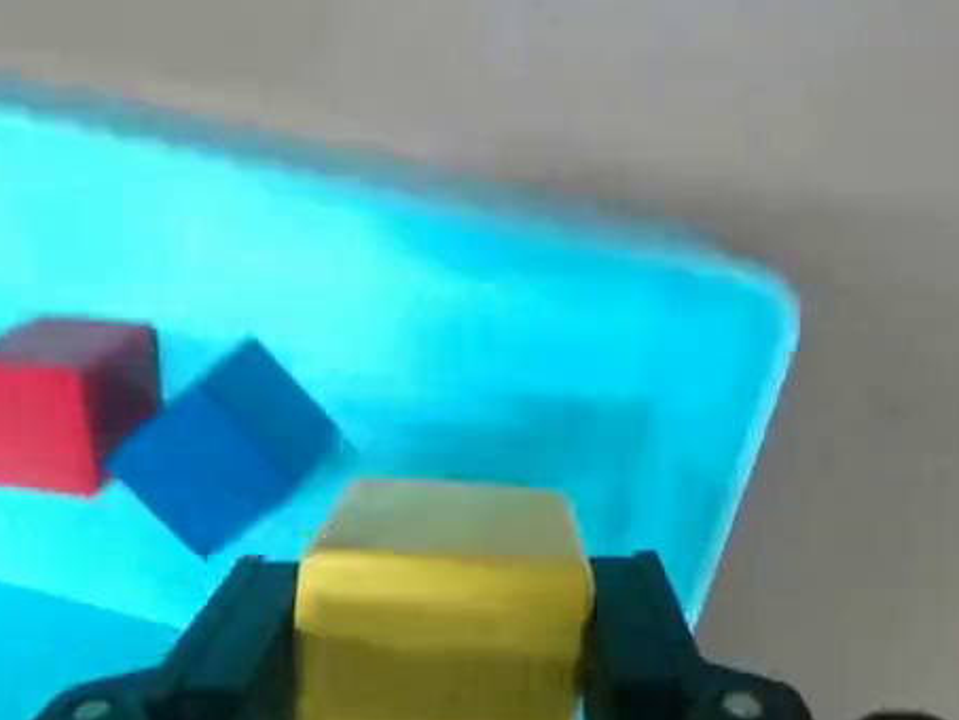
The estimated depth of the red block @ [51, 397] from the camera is 11 in.
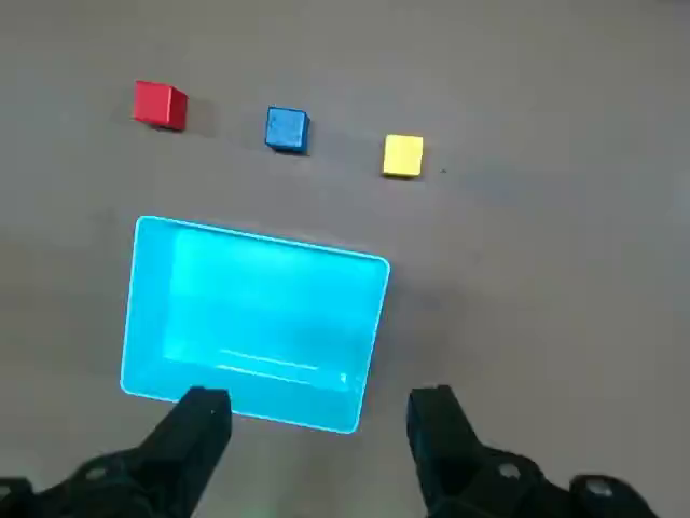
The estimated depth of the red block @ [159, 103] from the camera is 21 in.
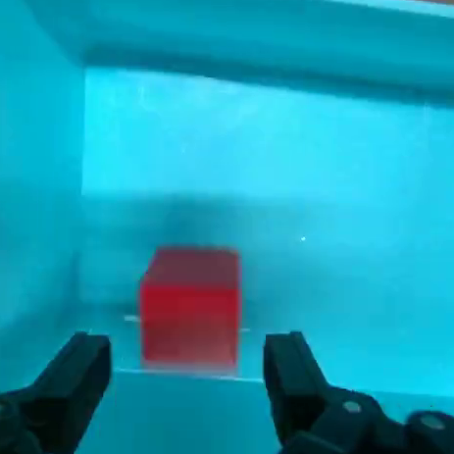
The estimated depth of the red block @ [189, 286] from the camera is 7 in.
